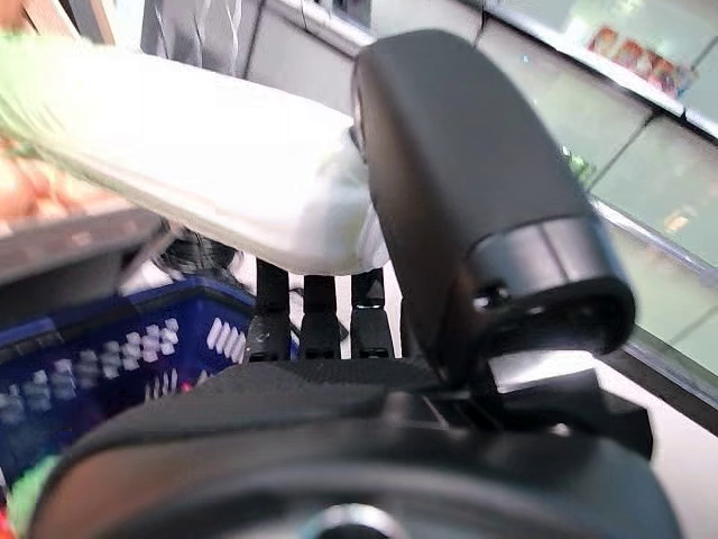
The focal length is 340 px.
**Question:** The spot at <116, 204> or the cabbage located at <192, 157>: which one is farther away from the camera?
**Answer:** the spot at <116, 204>

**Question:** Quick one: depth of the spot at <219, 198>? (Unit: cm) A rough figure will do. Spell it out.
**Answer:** fourteen centimetres

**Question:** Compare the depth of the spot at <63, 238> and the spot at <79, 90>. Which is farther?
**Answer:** the spot at <63, 238>

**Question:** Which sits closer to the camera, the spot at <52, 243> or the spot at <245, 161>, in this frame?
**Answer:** the spot at <245, 161>

